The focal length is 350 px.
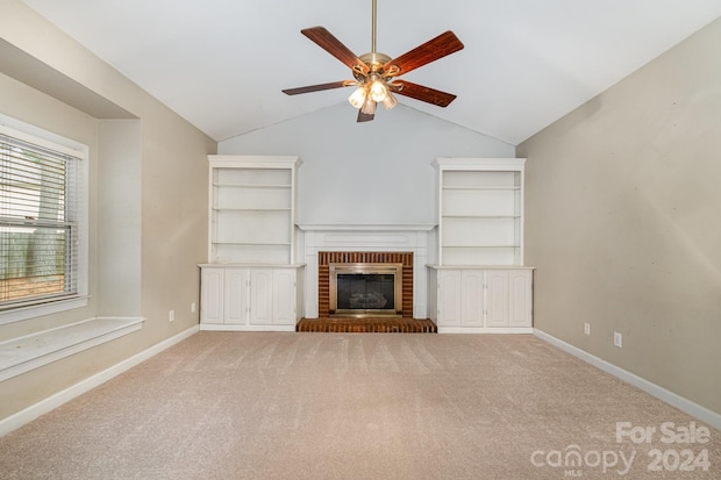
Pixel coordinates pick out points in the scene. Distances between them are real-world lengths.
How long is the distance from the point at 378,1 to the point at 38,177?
2998 mm

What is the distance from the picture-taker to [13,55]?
2.14 m

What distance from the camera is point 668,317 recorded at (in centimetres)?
246

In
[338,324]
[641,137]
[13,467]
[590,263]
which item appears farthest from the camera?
[338,324]

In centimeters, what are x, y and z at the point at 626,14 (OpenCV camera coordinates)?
(174, -148, 226)

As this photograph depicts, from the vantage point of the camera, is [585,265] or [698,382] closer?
[698,382]

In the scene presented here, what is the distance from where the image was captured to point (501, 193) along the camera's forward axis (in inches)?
192

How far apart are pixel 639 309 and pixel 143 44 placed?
4.38m

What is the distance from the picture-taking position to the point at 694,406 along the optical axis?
2235mm

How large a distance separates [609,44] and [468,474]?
3.04 m

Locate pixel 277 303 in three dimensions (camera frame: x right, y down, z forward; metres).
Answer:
(-1.06, 0.82, 4.44)

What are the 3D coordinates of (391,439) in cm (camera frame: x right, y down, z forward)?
(18, 115, 198)

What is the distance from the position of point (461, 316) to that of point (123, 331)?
3610 mm

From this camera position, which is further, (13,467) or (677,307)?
(677,307)

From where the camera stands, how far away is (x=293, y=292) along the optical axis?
4.44m

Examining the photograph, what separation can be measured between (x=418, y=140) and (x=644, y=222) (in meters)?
2.92

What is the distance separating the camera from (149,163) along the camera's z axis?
3.36 m

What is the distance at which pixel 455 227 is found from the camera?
4898 mm

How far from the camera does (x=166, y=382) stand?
2.79 metres

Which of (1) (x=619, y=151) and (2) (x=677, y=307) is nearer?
(2) (x=677, y=307)

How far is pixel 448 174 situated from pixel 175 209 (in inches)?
137

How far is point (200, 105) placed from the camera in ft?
12.5

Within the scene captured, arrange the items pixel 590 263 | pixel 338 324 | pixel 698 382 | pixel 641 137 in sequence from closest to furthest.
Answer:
pixel 698 382, pixel 641 137, pixel 590 263, pixel 338 324
